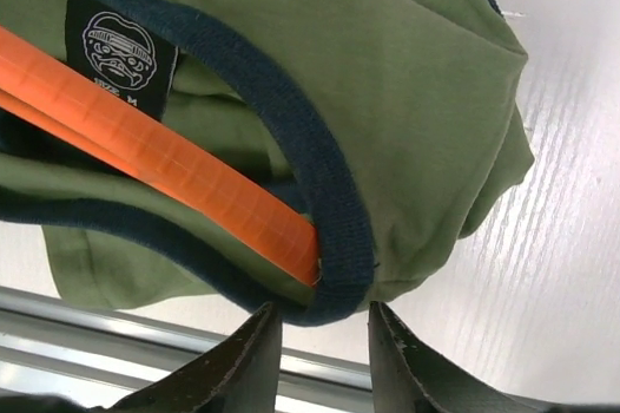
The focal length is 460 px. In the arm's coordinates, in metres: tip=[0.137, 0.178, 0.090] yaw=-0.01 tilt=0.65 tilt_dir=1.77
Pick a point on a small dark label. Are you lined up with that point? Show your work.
Small dark label: at (112, 50)
Where the gripper would land if lowered straight down: (326, 307)
Gap right in the picture ≈ -0.079 m
Gap up in the picture ≈ 0.084 m
Picture right, in the arm's axes = (cos(yaw), sin(yaw)) = (cos(-0.01), sin(-0.01)) = (1.000, -0.010)
Picture up, in the arm's axes = (-sin(yaw), cos(yaw)) = (0.010, 1.000)
Move = gap right × picture right + gap up × picture up = -0.079 × (1.000, -0.010) + 0.084 × (0.010, 1.000) = (-0.078, 0.085) m
Goal = tip + move = (0.137, 0.178) + (-0.078, 0.085) = (0.059, 0.263) m
Length of the move = √((-0.078)² + 0.085²) = 0.115 m
Lined up (within 0.02 m)? 0.115 ≥ 0.02, so no
